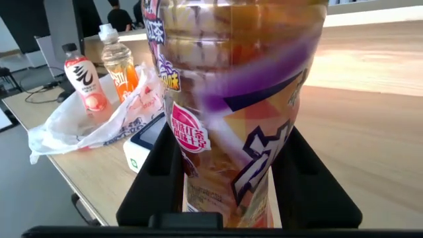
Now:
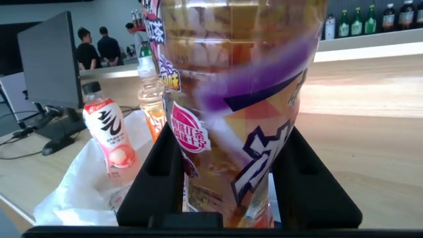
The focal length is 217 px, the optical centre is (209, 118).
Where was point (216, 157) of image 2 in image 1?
on the gripper
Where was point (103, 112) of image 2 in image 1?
[76, 67]
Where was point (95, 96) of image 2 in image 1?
[72, 54]
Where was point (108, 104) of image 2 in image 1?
[82, 60]
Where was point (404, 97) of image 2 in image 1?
[336, 69]
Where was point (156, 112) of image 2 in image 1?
[115, 69]
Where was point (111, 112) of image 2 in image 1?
[83, 67]
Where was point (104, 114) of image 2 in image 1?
[77, 68]
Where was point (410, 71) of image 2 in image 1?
[338, 44]
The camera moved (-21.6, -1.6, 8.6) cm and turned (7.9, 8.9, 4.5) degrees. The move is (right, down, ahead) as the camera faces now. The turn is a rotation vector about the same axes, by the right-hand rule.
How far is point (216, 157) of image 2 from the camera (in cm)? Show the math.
Same point in image 1: it moves with the camera, so can't triangulate
Depth by eye ≈ 7.8 cm
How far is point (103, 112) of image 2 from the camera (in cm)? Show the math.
Same point in image 1: (76, 67)
Lens distortion: small
Corrected for the turn = (76, 67) rotated by (-7.9, -8.9, -4.5) degrees = (25, 107)
Shift in x = 25 - 103 = -78 px
Pixels from centre = 25 - 209 = -184 px
Depth = (focal length * move right - pixels from centre * move ahead) / shift = (217 * (-21.6) - (-184) * 8.6) / (-78) = (-4687.2 - (-1582.4)) / (-78) = -3104.8 / (-78) = 39.8 cm
